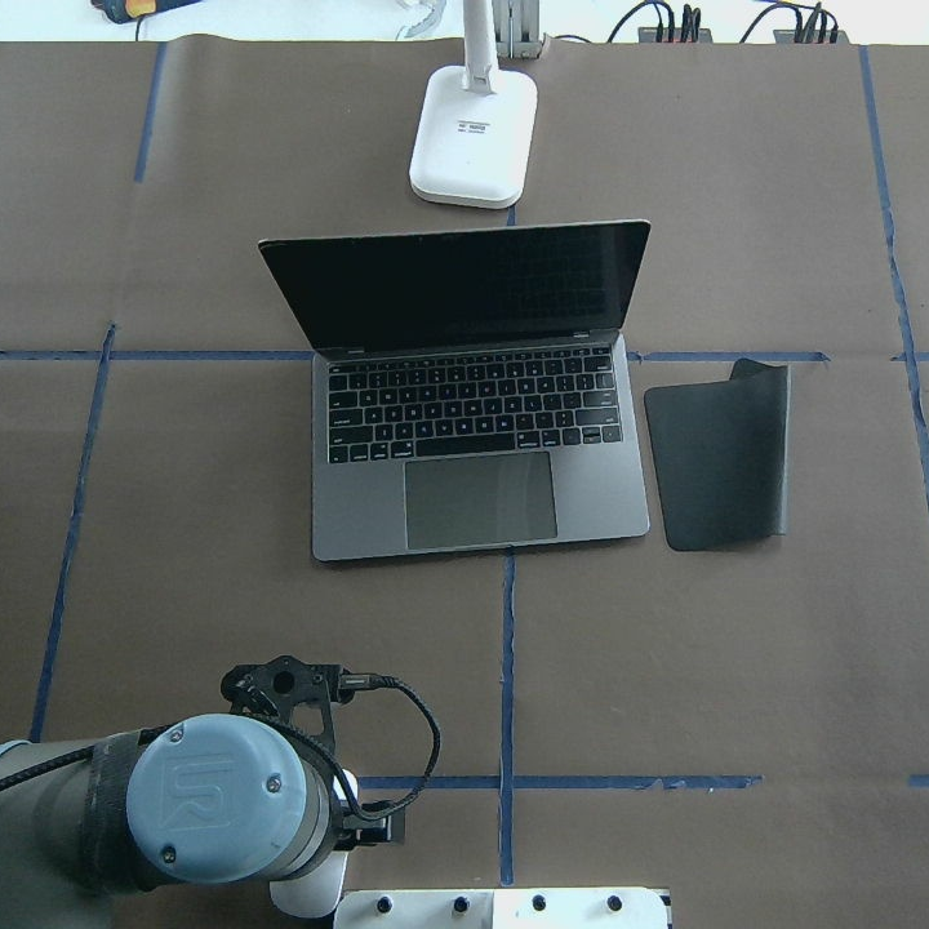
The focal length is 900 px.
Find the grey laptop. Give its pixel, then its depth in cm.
(505, 359), 88.8 cm
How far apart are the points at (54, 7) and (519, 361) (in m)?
0.860
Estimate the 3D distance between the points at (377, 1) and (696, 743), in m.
1.018
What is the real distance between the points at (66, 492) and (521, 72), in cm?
64.0
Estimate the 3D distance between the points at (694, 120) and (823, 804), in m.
0.714
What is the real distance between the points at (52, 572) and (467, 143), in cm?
59.2
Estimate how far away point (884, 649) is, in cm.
79.6
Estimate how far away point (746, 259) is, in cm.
93.9
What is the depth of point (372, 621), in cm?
80.2
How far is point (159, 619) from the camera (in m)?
0.800
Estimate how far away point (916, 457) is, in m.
0.862
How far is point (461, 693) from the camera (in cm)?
78.7
